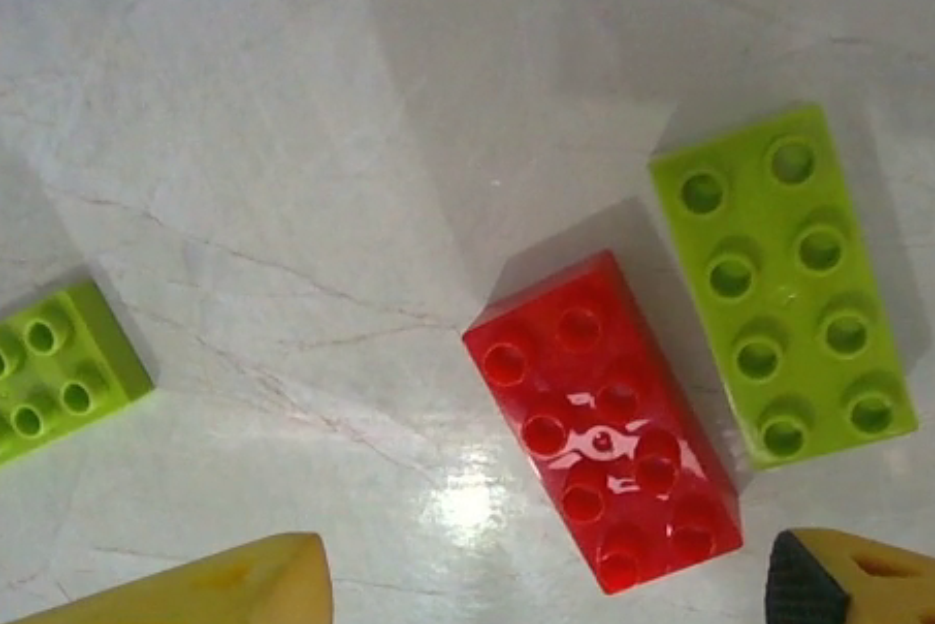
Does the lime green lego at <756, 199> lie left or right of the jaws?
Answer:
right
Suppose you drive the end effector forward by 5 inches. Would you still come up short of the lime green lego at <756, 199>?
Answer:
no
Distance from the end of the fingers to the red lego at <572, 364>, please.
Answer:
6.7 centimetres in a straight line.
